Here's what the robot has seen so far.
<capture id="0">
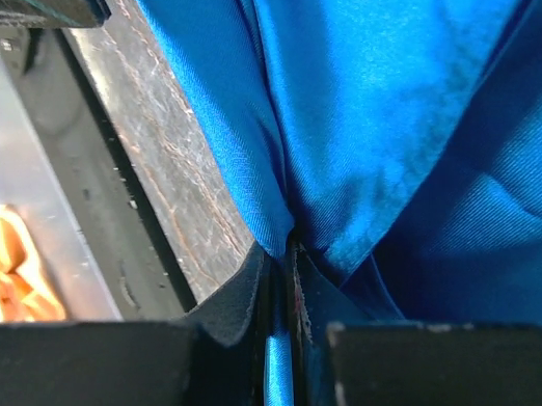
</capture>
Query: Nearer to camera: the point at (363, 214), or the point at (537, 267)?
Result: The point at (537, 267)
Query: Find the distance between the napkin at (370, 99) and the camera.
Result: 4.3 inches
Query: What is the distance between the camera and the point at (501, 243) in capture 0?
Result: 3.9 inches
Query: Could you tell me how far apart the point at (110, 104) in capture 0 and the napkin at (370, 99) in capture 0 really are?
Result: 6.9 inches
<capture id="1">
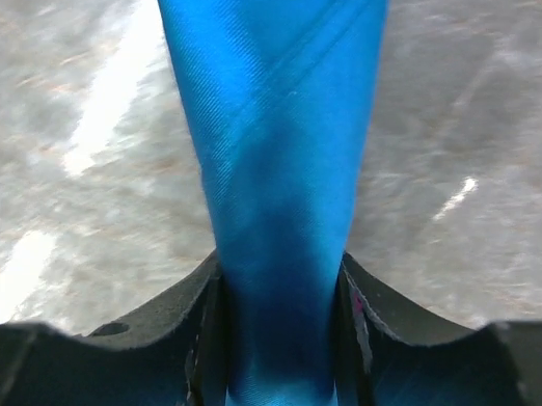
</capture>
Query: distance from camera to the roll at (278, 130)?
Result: 3.7 inches
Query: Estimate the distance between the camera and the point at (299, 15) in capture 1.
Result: 3.3 inches
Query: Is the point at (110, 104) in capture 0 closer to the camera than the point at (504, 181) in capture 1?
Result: No
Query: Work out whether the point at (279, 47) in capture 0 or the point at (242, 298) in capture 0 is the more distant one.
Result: The point at (279, 47) in capture 0
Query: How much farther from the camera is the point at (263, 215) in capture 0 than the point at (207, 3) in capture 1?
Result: 1.5 inches
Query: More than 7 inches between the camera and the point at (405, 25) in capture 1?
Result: No
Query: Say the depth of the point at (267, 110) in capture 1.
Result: 3.6 inches
